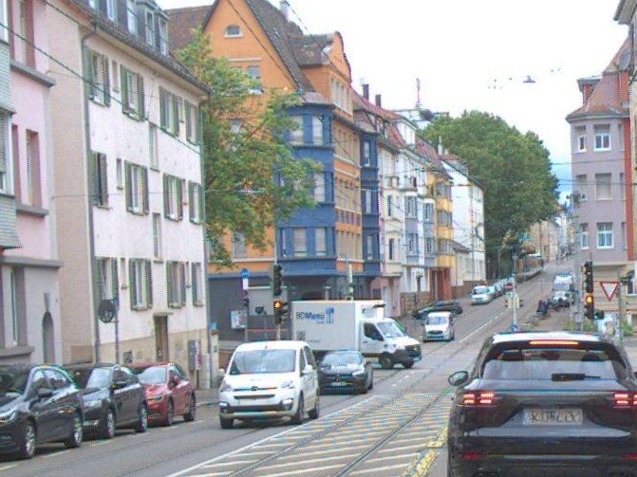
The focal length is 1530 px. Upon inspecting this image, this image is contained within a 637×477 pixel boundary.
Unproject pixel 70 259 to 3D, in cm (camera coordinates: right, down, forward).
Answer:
(-690, 60, 4501)

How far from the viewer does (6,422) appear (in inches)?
994

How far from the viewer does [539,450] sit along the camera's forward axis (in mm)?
13087

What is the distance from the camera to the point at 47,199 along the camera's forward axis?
41.3 meters

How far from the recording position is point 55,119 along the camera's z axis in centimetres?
4511

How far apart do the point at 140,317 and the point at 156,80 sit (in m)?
8.34

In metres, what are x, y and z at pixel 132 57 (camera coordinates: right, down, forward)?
(-5.75, -5.44, 50.39)

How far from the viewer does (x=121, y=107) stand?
162ft

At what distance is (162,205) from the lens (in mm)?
54028

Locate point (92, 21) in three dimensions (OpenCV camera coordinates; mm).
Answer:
(-6224, -5788, 45002)

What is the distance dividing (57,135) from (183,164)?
1269 cm

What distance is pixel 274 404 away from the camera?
33.2 metres

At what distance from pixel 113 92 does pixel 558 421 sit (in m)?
36.5

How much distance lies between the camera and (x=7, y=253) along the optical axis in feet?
124

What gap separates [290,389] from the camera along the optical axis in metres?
33.8
